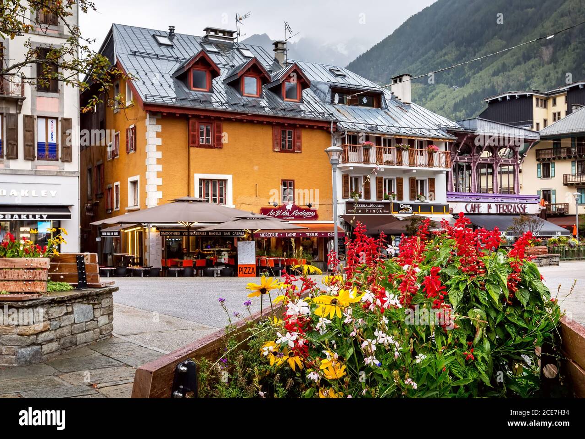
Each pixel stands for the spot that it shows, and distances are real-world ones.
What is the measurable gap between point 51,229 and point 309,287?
5.03 metres

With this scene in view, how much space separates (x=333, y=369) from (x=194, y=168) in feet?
88.6

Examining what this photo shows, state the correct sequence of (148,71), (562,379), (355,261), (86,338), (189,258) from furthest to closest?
(148,71) → (189,258) → (86,338) → (355,261) → (562,379)

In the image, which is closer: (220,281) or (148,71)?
(220,281)

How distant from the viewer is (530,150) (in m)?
57.2

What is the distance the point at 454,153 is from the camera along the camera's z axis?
4288 centimetres

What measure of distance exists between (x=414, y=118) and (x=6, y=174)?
22978 mm

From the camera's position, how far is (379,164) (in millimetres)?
35270

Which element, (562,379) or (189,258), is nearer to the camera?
(562,379)

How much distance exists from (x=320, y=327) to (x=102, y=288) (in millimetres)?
4888

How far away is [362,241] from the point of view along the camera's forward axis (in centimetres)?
422

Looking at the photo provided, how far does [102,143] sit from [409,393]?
32.9m

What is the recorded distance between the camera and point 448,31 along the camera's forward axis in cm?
4338

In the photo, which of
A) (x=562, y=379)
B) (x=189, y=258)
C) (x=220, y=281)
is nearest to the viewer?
(x=562, y=379)

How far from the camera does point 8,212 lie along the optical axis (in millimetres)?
25950

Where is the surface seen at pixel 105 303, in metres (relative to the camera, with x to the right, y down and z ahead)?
(-2.27, 1.01, 7.95)

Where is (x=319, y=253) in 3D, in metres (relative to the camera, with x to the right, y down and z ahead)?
(1.35, 1.68, 32.62)

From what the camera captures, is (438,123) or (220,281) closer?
(220,281)

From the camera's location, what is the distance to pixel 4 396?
16.8 feet

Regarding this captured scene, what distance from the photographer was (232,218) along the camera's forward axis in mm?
22130

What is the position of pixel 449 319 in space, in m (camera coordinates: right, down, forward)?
(0.80, 0.51, 3.32)

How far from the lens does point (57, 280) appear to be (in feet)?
25.8

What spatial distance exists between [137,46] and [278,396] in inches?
1231
